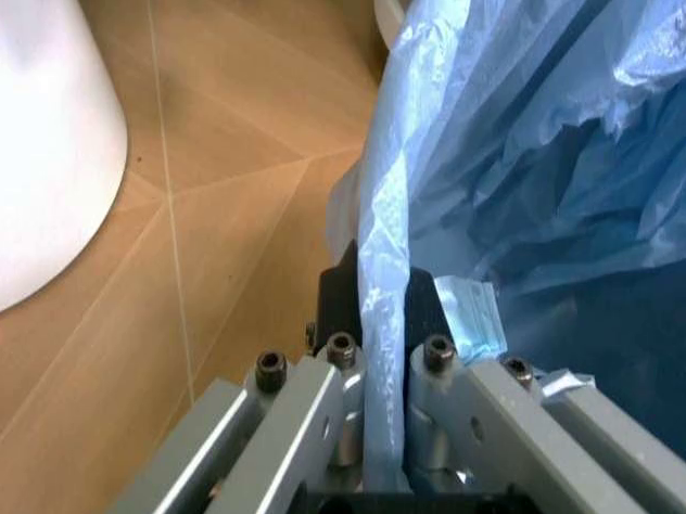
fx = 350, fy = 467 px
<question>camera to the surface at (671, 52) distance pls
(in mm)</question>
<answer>146 mm.</answer>
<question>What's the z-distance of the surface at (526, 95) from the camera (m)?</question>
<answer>0.177 m.</answer>
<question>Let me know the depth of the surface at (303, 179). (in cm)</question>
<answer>49.9 cm.</answer>
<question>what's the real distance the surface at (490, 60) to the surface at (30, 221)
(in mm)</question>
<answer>411 mm.</answer>
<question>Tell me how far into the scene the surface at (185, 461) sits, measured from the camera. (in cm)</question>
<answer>6.8 cm.</answer>
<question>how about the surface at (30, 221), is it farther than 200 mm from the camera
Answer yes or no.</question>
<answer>Yes.</answer>
